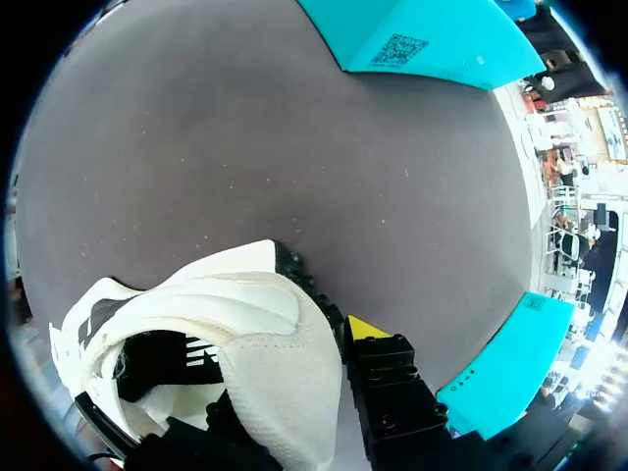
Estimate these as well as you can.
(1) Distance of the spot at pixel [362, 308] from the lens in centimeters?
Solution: roughly 16.3 centimetres
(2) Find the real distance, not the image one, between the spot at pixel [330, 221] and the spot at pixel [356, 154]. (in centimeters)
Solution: roughly 5.7 centimetres
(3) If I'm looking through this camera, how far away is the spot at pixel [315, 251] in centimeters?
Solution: roughly 14.8 centimetres
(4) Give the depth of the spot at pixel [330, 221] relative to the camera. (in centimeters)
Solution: roughly 14.9 centimetres
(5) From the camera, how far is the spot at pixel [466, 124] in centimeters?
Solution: roughly 18.6 centimetres
